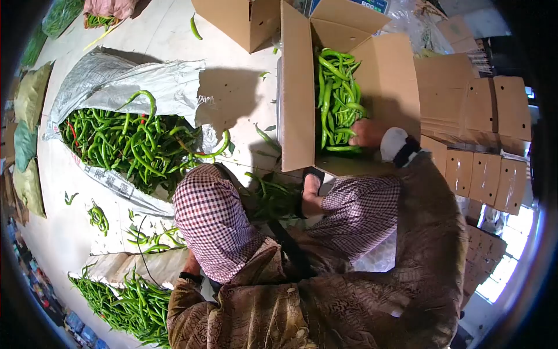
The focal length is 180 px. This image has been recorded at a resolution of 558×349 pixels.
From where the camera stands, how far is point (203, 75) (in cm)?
62.2

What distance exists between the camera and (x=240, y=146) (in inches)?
25.67

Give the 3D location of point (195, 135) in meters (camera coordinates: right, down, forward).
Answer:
(-0.274, -0.102, 0.591)

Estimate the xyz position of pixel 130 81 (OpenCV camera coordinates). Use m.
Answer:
(-0.406, -0.238, 0.347)

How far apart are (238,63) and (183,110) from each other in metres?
0.358

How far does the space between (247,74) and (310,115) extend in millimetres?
400

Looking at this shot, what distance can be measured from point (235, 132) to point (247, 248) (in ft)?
1.408

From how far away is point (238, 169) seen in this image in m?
0.659

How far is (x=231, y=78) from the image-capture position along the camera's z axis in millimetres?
612

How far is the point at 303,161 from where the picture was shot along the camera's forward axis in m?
0.336

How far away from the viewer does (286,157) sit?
0.969 ft

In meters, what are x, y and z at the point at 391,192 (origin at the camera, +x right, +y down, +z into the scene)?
(0.238, 0.056, 0.300)

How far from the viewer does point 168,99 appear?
0.373m

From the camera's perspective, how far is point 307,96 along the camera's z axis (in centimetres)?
32.2

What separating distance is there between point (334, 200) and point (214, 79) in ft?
1.994

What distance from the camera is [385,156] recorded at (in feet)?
1.003

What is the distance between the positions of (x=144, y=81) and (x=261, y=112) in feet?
1.379

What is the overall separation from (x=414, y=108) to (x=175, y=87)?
0.579 m
